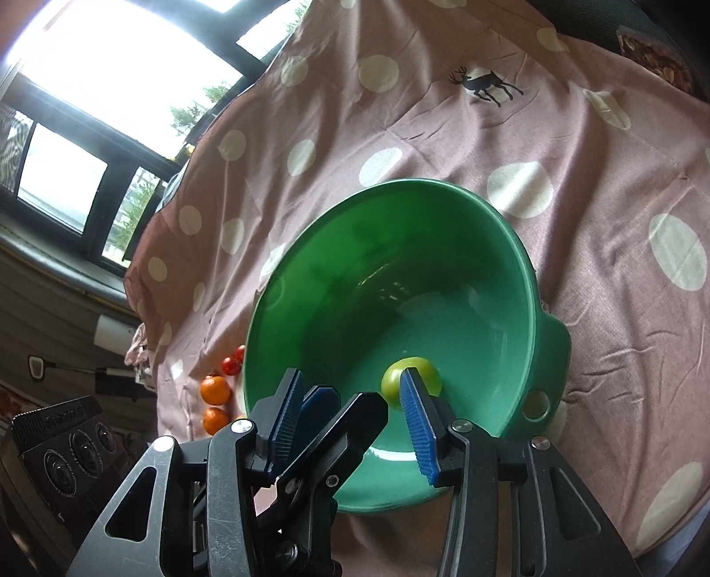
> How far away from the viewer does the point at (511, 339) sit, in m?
0.146 meters
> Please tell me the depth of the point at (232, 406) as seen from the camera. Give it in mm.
346 millimeters
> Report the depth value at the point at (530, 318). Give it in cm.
9.1 centimeters
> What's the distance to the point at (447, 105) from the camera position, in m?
0.282 meters
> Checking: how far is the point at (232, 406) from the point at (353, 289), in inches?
10.0 inches
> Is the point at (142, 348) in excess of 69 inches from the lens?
No
